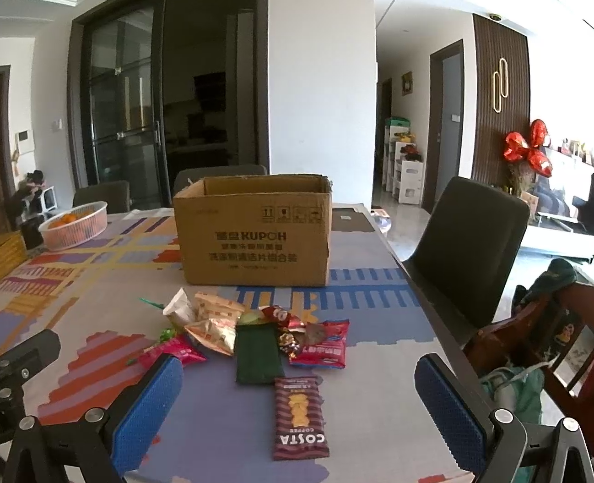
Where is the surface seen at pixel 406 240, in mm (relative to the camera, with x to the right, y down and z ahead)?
(1026, -25, 2512)

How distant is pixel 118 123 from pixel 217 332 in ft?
6.661

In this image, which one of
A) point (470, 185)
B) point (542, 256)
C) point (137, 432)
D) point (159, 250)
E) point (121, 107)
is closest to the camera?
point (137, 432)

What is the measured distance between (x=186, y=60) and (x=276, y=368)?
3502mm

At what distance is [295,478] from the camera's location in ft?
0.541

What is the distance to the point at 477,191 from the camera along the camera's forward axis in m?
0.720

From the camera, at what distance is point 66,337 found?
304mm

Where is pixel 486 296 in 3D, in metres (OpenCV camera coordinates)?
(0.499, 0.131, 0.613)

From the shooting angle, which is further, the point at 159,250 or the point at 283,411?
the point at 159,250

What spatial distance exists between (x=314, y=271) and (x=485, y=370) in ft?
1.285

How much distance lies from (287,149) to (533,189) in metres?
2.458

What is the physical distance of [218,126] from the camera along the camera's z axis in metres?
3.177

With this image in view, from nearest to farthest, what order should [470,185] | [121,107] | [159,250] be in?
[159,250], [470,185], [121,107]

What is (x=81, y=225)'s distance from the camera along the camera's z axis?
636mm

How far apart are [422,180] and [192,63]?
10.688ft

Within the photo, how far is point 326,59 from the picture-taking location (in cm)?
133.1

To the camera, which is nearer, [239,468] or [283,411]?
[239,468]

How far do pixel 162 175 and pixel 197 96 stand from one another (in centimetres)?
185.6

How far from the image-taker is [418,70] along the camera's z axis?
321.9 cm

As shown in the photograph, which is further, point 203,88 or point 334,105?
point 203,88

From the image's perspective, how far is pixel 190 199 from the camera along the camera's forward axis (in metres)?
0.383

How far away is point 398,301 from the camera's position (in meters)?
0.398

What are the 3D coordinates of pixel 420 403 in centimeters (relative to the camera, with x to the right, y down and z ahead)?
(12.6, 16.0, 23.0)
